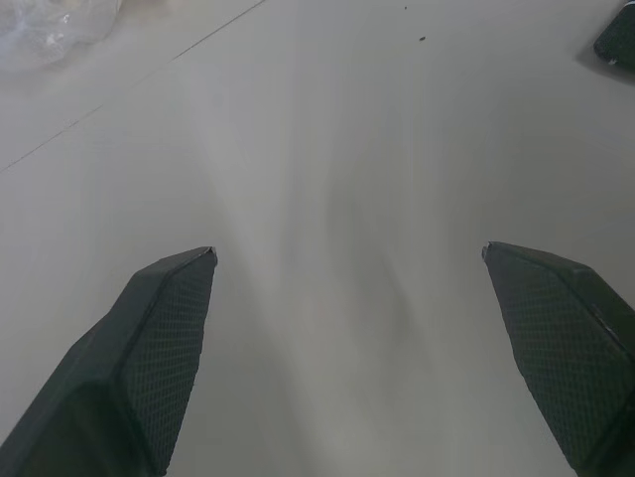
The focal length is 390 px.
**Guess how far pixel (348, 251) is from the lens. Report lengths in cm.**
15.6

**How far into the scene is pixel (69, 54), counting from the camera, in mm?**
245

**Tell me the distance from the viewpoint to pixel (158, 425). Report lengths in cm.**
6.6

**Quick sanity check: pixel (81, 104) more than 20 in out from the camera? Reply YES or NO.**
NO

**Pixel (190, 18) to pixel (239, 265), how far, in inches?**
6.7

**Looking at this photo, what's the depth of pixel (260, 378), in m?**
0.139

